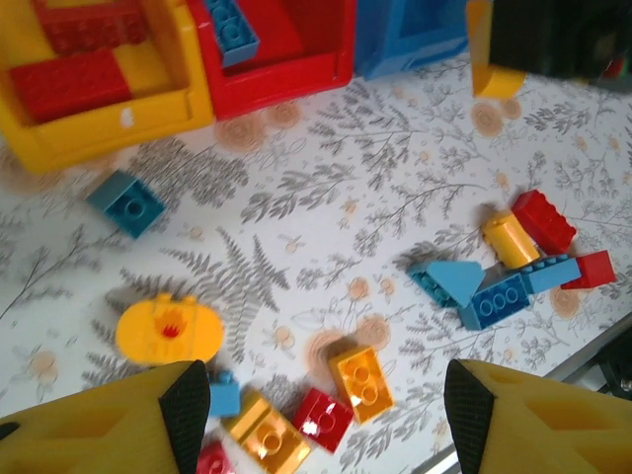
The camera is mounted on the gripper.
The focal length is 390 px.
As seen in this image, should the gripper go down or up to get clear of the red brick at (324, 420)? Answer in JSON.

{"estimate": "up"}

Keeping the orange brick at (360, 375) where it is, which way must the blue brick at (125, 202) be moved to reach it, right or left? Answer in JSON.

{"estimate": "right"}

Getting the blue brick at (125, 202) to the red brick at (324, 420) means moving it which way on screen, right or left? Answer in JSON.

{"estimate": "right"}

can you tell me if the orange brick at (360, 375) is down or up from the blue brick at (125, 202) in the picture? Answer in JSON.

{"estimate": "down"}

